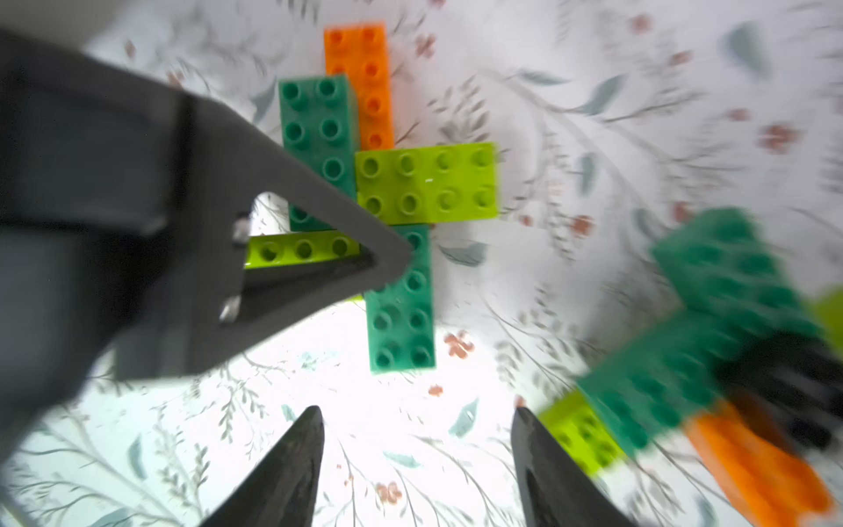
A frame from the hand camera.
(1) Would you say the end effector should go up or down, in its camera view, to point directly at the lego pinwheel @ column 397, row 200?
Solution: Up.
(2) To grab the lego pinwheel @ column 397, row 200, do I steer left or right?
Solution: Left.
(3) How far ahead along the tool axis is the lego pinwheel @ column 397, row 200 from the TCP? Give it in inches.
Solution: 2.6 inches.
